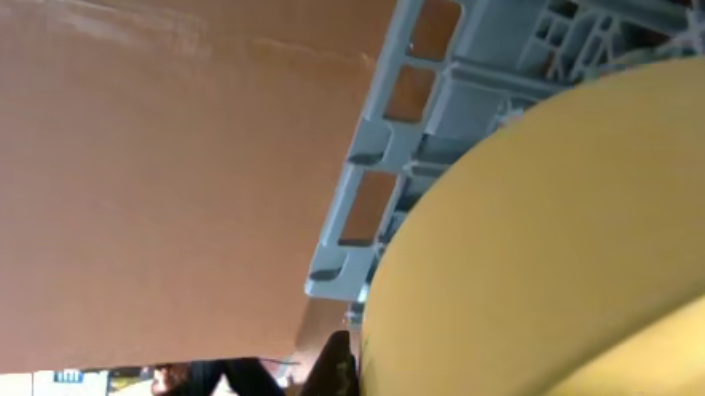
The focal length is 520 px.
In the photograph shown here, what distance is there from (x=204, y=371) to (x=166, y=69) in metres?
1.218

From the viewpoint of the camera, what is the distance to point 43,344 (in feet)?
1.793

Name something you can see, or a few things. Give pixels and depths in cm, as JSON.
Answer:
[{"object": "rack wall", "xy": [500, 29], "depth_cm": 29.8}, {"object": "bowl", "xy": [626, 253], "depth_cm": 5.6}]

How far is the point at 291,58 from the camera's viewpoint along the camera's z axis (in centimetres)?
45.7

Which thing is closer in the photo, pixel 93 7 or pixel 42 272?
pixel 93 7

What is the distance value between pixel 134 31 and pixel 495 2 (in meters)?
0.278

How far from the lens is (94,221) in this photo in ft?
1.608

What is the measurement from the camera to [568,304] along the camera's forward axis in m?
0.057

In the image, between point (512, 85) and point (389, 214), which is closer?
point (512, 85)

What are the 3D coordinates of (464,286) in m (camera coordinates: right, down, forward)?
(0.015, 0.012, 0.070)

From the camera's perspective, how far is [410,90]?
31.4cm

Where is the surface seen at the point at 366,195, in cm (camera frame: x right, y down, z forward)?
(0.9, -0.2, 34.8)

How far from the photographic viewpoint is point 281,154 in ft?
1.690

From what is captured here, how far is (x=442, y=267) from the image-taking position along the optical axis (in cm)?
7.5

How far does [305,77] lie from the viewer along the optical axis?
1.554ft

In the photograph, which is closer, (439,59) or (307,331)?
(439,59)

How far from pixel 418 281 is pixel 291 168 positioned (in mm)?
458
